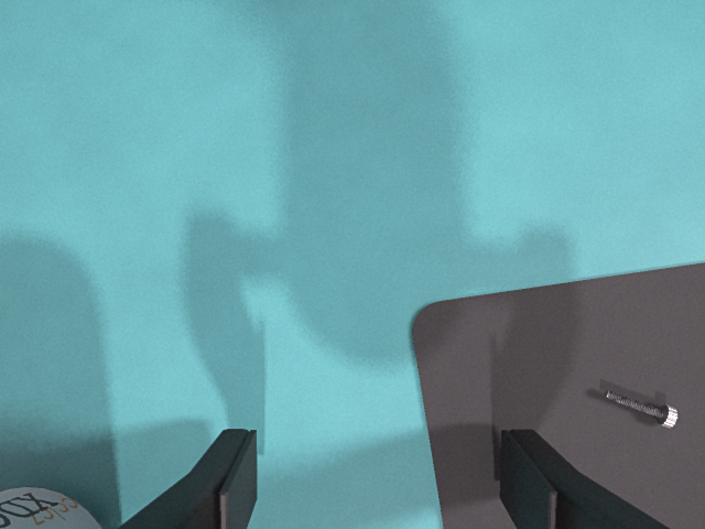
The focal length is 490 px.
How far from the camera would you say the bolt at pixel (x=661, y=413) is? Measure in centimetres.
Depth: 16.3 centimetres.

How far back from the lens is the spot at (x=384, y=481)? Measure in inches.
That's 6.7 inches.

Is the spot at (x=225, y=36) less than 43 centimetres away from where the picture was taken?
Yes

